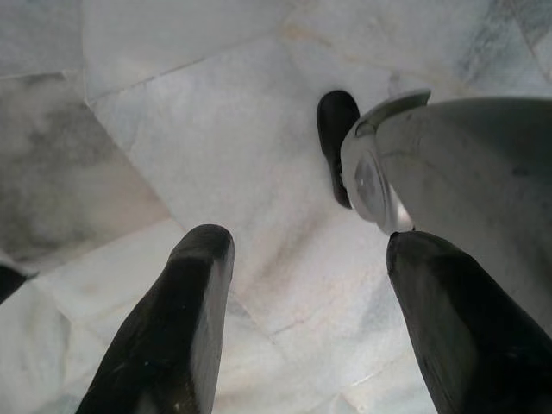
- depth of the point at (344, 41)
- 0.554 m
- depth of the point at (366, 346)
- 0.698 m
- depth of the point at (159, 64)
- 0.567 m
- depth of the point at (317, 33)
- 0.552 m
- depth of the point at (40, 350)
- 0.717 m
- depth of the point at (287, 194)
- 0.619 m
